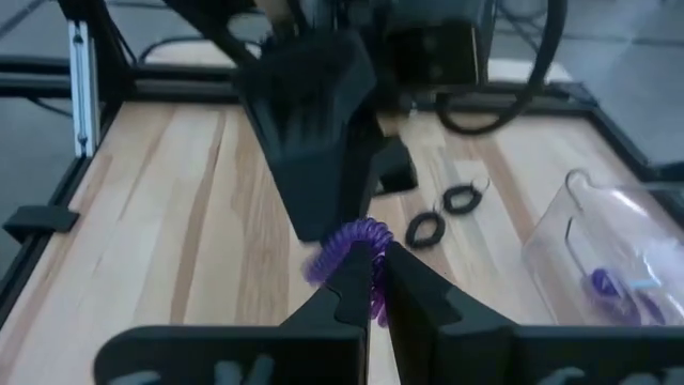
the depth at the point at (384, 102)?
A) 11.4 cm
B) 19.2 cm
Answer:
B
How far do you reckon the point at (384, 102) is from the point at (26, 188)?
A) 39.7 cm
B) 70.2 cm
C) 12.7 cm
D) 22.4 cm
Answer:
A
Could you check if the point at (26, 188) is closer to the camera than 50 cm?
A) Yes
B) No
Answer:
A
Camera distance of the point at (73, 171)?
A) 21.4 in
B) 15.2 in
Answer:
B
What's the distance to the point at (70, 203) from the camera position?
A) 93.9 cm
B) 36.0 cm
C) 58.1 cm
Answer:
B
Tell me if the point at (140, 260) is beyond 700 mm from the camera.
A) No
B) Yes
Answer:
A
